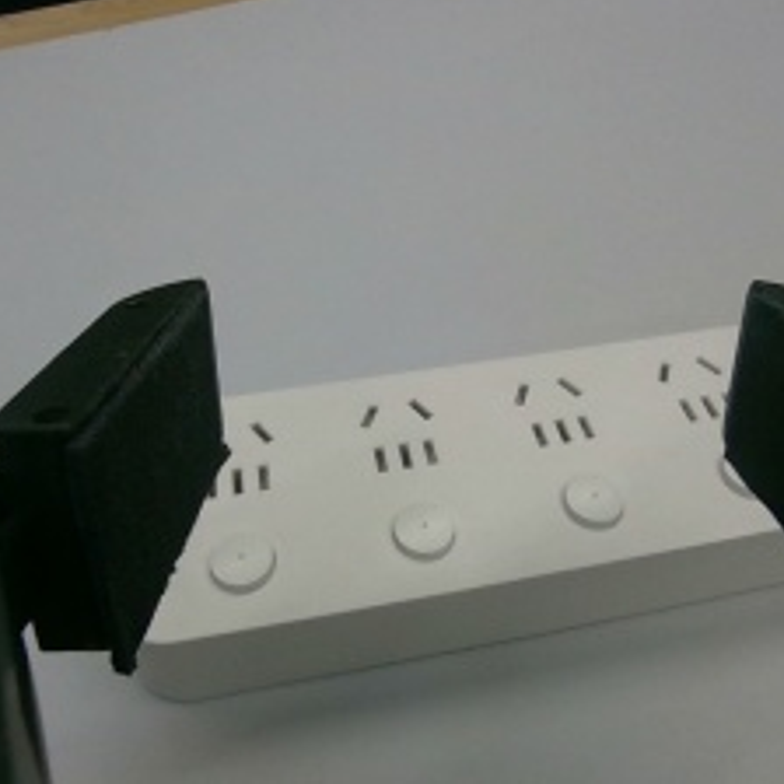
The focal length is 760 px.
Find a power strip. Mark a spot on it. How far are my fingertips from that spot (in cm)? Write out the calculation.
Where the fingertips would meet: at (453, 331), depth ≈ 10.8 cm
Power strip: at (453, 509), depth ≈ 18.5 cm
Ahead = object depth − fingertip depth = 18.5 − 10.8 = 7.7 cm
Right of the fingertips ≈ 0.3 cm
Down from the fingertips ≈ 4.0 cm
Distance = √(ahead² + right² + down²) = √(7.7² + 0.3² + 4.0²) = 8.7 cm
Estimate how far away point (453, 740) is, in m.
0.177
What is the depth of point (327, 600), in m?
0.168
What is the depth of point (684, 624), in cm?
19.7
